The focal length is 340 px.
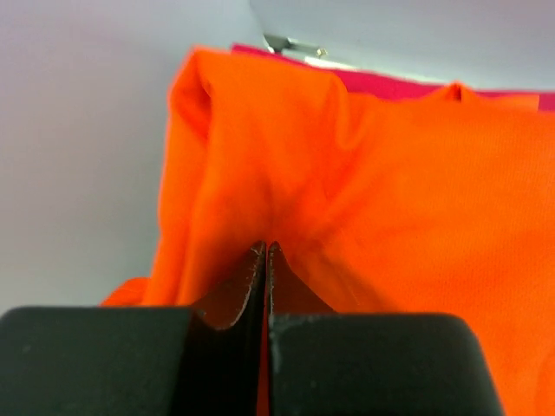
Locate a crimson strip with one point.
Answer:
(390, 85)

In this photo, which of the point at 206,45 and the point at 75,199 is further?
the point at 206,45

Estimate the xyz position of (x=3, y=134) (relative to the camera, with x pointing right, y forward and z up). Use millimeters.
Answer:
(-131, 156, 36)

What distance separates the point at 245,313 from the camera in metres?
0.078

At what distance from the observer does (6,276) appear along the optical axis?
0.181 metres

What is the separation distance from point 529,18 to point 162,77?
22.4cm

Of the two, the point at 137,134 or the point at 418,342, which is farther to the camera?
the point at 137,134

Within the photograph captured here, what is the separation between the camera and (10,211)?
0.561 ft

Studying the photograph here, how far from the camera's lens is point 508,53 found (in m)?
0.212

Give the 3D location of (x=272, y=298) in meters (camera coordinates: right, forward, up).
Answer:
(-0.003, 0.089, -0.023)

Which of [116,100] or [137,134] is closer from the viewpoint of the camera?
[116,100]

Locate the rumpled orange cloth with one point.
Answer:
(416, 191)

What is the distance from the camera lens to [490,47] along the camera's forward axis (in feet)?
0.702

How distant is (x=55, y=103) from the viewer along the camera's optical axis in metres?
0.172

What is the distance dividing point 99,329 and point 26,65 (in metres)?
0.177

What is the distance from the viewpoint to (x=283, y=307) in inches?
3.28

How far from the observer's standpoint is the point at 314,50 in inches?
11.80

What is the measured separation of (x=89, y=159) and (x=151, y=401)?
20.7 cm
